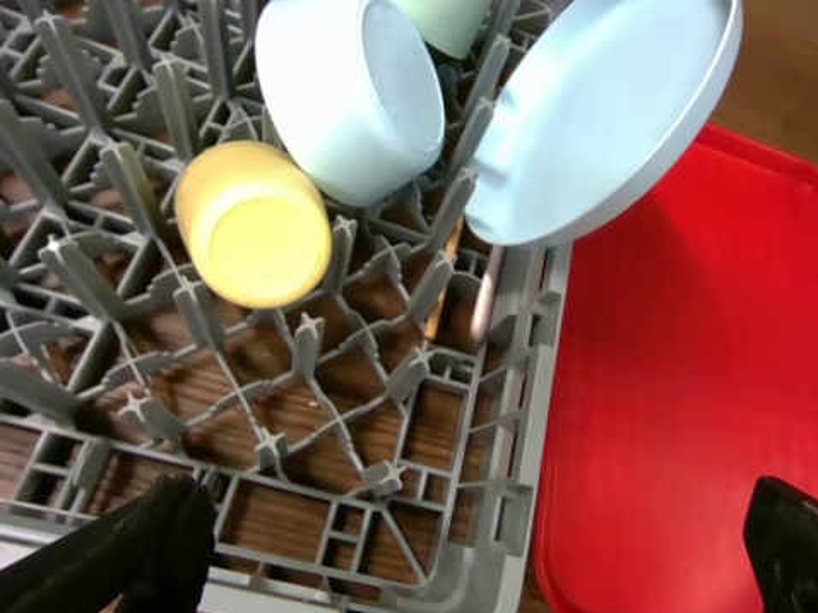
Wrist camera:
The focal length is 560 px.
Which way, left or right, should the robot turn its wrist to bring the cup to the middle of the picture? left
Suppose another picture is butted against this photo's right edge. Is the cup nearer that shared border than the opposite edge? no
